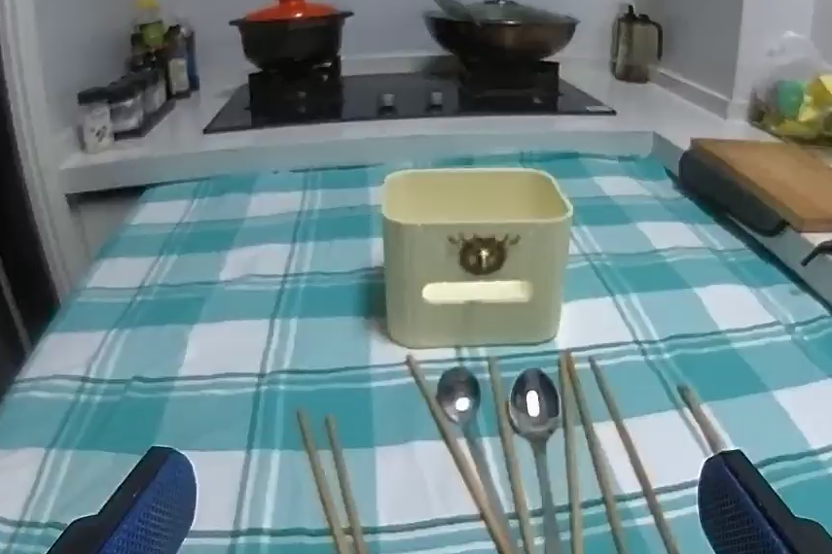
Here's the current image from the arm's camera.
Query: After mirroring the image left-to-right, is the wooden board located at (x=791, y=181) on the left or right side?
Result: left
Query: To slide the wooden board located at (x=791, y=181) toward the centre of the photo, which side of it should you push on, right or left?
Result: right
